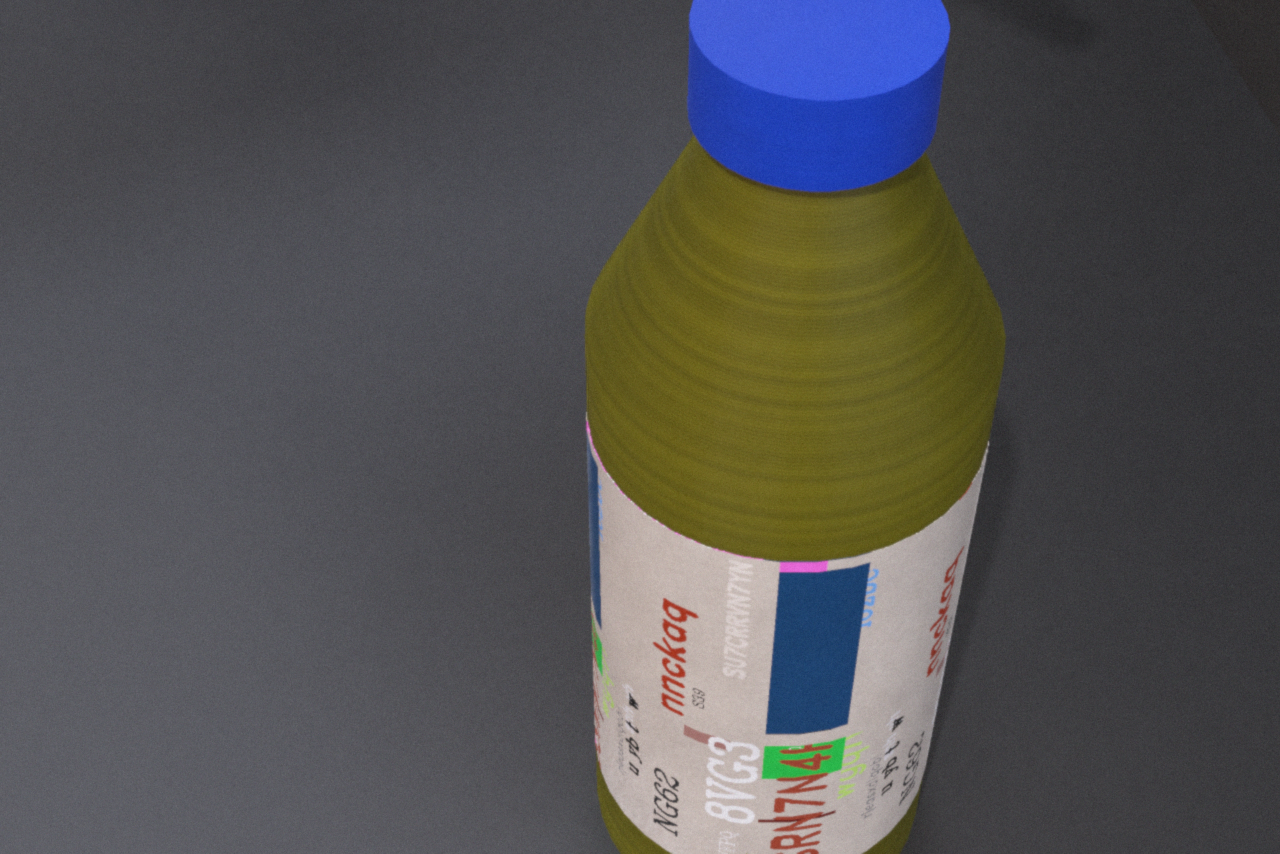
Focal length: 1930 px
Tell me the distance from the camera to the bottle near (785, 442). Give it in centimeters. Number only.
23.8
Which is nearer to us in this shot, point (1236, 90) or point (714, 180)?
point (714, 180)
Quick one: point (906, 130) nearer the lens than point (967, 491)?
Yes
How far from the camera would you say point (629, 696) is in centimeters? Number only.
29.2
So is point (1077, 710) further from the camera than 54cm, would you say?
No
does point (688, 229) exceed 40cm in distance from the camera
No
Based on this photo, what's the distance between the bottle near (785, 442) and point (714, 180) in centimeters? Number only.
3.3
